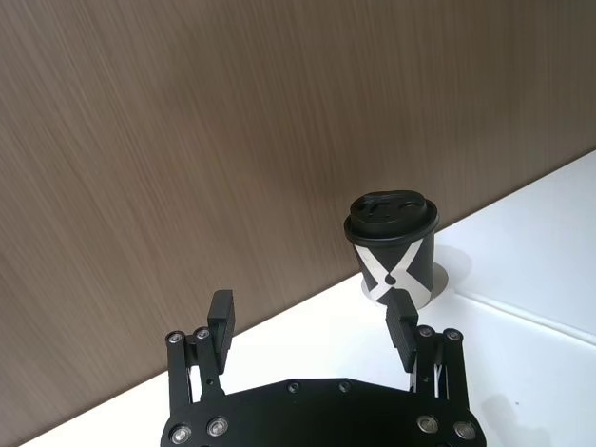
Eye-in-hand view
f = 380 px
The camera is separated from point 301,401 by 120 millimetres.
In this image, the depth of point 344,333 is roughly 386 millimetres.
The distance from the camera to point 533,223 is 468 millimetres.
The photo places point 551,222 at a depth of 461 millimetres.
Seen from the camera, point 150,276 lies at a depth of 360 millimetres.
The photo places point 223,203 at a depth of 370 millimetres.
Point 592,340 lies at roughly 301 millimetres from the camera.
